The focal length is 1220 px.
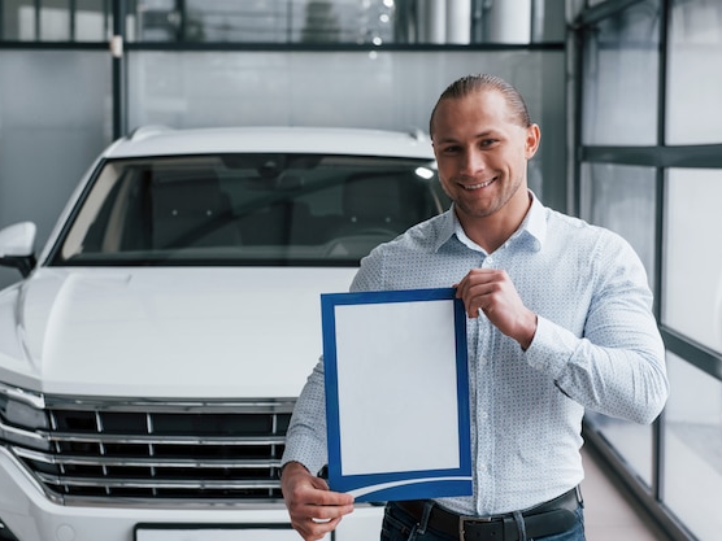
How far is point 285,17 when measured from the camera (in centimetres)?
707

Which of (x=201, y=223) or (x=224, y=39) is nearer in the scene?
(x=201, y=223)

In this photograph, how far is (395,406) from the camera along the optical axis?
1.80 m

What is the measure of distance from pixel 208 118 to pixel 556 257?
5504 millimetres

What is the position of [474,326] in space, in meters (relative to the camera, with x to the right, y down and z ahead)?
(0.17, 0.08, 1.84)

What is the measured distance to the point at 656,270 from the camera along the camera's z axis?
483cm

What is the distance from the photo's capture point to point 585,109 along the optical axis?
6651mm

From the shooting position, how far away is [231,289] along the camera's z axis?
374cm

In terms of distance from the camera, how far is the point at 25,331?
3.40m

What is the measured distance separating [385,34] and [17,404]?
14.3ft

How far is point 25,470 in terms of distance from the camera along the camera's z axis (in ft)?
10.5

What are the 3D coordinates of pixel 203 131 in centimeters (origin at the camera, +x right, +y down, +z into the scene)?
(-63, -55, 487)

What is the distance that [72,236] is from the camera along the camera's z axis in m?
4.28

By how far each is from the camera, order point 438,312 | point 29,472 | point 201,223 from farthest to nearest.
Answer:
point 201,223
point 29,472
point 438,312

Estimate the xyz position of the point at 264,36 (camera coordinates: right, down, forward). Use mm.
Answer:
(-561, -1355, 7080)

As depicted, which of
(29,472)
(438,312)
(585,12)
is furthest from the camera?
(585,12)

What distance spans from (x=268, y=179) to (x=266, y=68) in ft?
9.34

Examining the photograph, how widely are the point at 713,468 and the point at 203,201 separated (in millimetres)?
2029

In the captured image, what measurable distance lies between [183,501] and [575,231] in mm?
1656

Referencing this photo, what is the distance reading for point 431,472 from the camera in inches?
70.5

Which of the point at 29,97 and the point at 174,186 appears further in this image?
the point at 29,97

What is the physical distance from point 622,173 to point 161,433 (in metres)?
3.15

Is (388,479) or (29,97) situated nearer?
(388,479)
